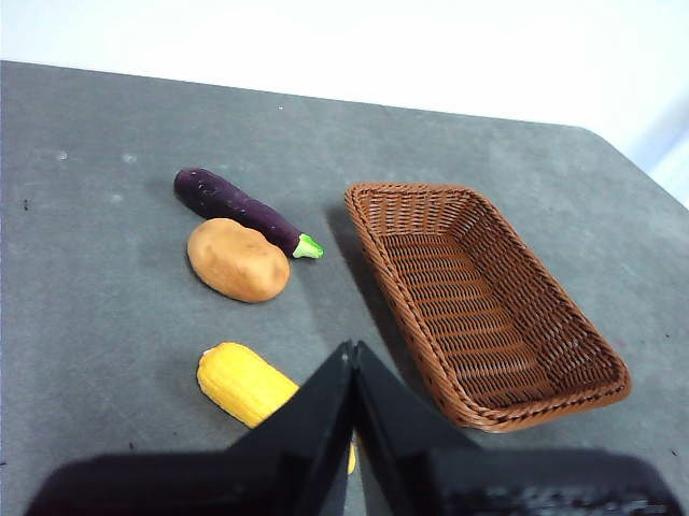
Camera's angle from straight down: 50°
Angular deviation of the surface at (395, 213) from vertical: 10°
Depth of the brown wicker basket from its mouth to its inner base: 6 cm
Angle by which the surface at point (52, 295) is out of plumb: 90°
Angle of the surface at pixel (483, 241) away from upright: 14°
